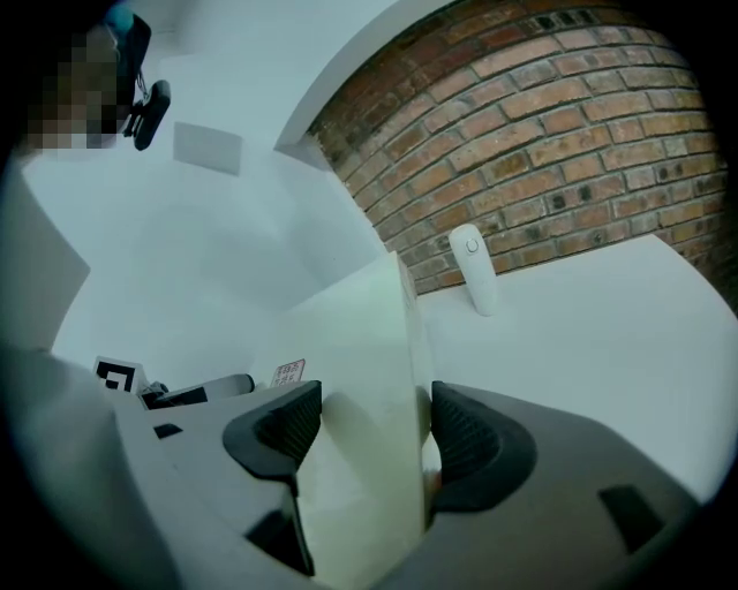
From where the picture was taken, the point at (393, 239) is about 572 mm away.
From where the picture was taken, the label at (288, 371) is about 144 mm away.
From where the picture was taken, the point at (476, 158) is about 320 mm away.
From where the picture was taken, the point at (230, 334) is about 388 mm away.
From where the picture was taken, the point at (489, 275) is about 320 mm away.
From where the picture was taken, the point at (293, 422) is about 77 mm away.
